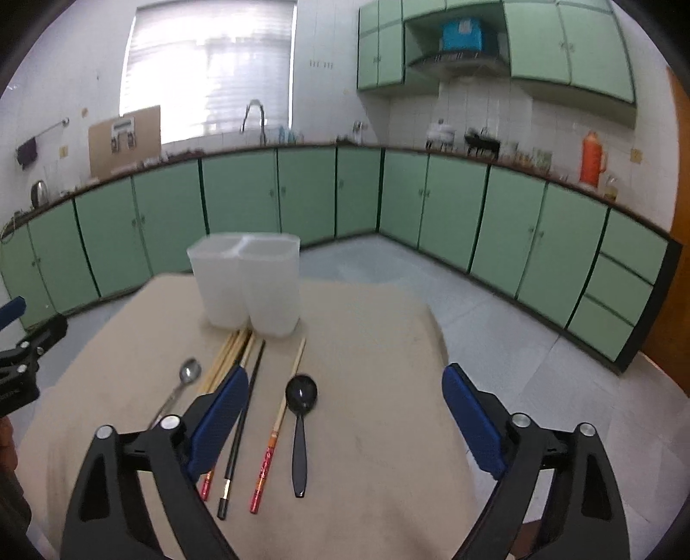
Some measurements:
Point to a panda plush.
No panda plush in view, so I can't say.

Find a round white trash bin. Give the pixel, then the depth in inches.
No round white trash bin in view, so I can't say.

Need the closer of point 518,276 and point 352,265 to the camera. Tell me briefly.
Point 518,276 is nearer.

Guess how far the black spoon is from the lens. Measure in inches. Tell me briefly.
It's about 9.4 in away.

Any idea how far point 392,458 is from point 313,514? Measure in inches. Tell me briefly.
About 3.5 in.

